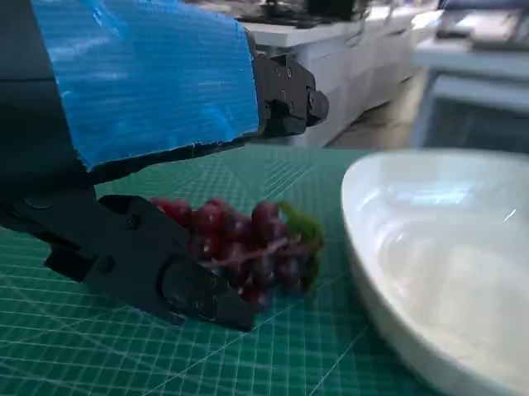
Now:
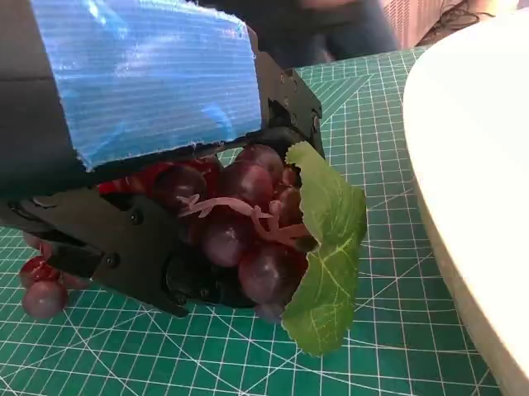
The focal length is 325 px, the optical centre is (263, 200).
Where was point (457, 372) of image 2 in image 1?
[356, 324]
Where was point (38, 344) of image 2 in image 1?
[92, 306]
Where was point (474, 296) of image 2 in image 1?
[366, 268]
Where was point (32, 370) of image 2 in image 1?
[92, 321]
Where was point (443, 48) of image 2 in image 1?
[363, 162]
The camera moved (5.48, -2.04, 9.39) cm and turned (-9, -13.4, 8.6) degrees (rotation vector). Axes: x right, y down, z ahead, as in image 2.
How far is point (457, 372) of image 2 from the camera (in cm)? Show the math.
Same point in image 1: (356, 324)
Lens distortion: small
Without the rotation = (356, 324) rotated by (9, 13.4, -8.6) degrees = (455, 256)
Disparity in y = 256 - 372 = -116 px
Pixels from centre = 256 - 200 = 56 px
Depth = (focal length · move down - pixels from centre · move ahead) / disparity = (325 · (-2.04) - 56 · 9.39) / (-116) = (-663 - 525.84) / (-116) = -1188.84 / (-116) = 10.2 cm
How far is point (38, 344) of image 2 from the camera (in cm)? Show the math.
Same point in image 1: (92, 306)
Lens distortion: small
Without the rotation = (92, 306) rotated by (9, 13.4, -8.6) degrees = (196, 262)
Disparity in x = 196 - 38 = 158 px
Pixels from centre = 196 - 263 = -67 px
Depth = (focal length · move right - pixels from centre · move ahead) / disparity = (325 · 5.48 - (-67) · 9.39) / 158 = (1781 - (-629.13)) / 158 = 2410.13 / 158 = 15.3 cm
